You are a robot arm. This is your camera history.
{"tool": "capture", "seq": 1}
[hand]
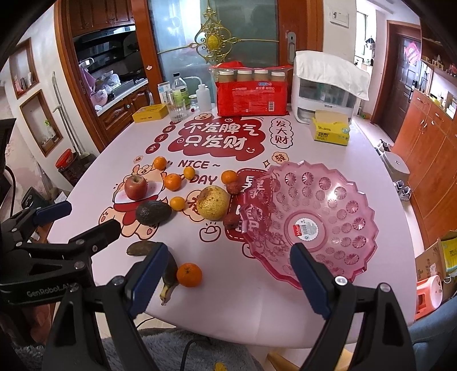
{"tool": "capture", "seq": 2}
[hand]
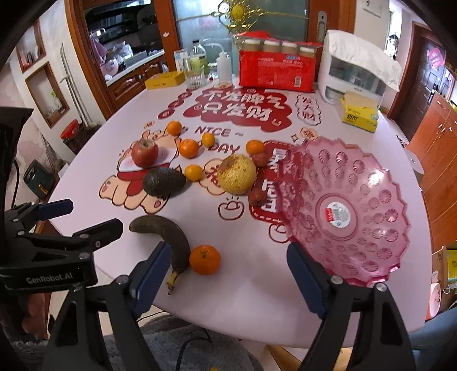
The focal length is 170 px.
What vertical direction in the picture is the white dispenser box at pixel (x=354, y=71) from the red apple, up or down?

Up.

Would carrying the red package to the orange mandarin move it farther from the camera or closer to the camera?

Closer.

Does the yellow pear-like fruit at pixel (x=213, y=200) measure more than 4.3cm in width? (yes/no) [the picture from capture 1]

Yes.

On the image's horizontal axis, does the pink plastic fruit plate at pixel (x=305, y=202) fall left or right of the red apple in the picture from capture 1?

Right.

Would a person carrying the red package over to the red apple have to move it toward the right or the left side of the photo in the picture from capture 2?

Left.

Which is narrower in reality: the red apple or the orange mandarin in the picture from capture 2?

The orange mandarin.

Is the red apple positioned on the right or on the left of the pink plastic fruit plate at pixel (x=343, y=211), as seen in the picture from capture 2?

Left.

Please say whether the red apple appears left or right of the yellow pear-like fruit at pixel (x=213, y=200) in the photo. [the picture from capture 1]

Left.

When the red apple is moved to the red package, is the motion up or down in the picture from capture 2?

Up.

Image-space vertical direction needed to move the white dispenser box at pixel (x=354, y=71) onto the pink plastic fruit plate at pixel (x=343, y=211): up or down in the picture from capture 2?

Down.

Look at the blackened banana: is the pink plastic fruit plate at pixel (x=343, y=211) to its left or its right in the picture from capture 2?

Right.

